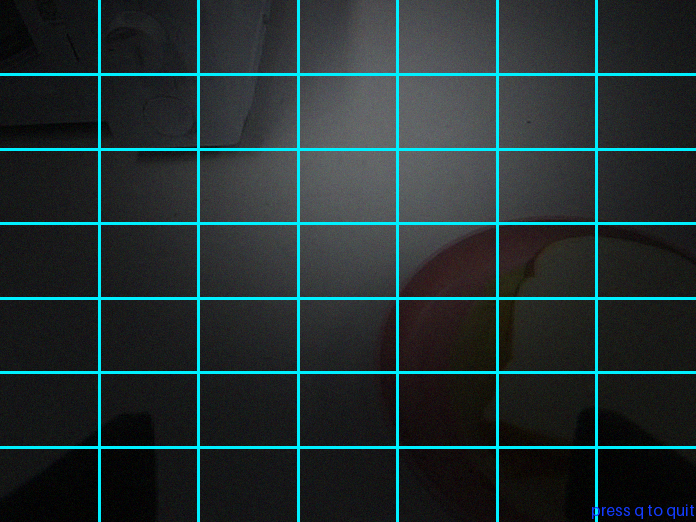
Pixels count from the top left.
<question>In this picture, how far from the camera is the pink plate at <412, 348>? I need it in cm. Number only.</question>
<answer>40.9</answer>
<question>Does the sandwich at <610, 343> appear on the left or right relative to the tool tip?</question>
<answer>right</answer>
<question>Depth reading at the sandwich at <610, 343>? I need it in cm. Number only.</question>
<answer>35.1</answer>
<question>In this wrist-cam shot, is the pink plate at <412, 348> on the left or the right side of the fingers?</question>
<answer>right</answer>
